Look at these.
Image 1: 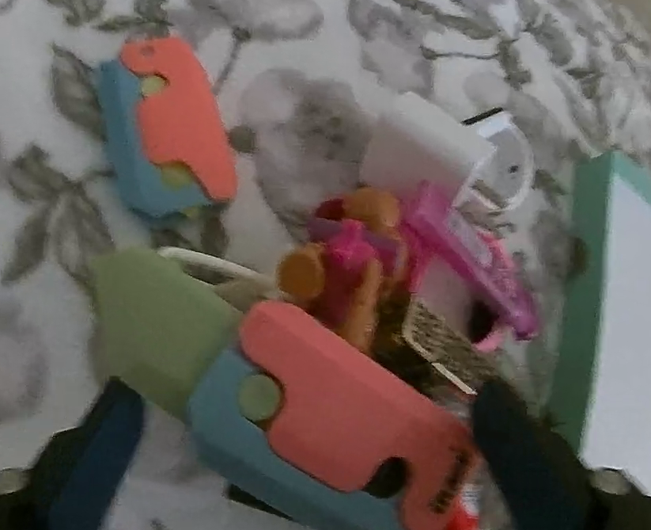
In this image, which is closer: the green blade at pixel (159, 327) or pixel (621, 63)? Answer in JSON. {"result": "green blade at pixel (159, 327)"}
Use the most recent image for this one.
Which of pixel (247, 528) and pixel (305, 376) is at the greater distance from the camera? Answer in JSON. {"result": "pixel (247, 528)"}
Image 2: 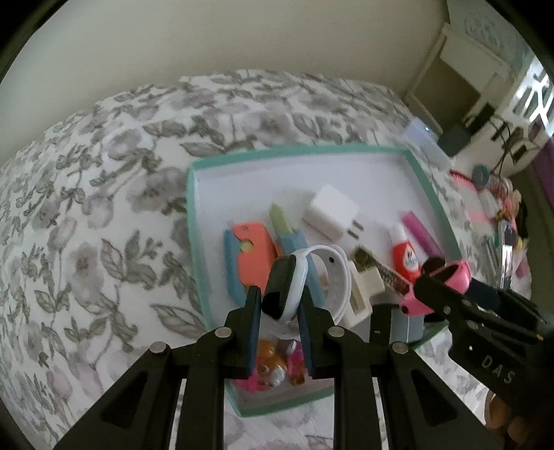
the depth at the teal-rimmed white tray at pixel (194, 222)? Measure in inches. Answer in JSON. {"result_in": 6.8}
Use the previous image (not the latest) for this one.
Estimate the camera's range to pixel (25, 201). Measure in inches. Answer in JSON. {"result_in": 5.9}
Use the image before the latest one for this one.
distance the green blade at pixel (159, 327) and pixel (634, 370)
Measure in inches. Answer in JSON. {"result_in": 10.8}
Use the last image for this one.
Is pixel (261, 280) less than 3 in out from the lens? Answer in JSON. {"result": false}
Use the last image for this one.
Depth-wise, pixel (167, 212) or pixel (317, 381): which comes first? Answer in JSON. {"result": "pixel (317, 381)"}
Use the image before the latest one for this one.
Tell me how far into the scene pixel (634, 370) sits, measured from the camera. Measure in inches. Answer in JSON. {"result_in": 9.8}
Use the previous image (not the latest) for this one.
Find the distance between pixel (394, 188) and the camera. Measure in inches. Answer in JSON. {"result_in": 7.6}
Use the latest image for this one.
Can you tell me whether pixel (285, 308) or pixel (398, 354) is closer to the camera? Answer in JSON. {"result": "pixel (398, 354)"}
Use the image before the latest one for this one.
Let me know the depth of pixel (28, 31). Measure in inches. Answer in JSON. {"result_in": 6.3}
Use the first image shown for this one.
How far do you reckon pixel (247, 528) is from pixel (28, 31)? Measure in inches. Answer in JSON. {"result_in": 8.5}
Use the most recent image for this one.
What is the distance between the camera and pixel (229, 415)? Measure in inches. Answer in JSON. {"result_in": 5.4}
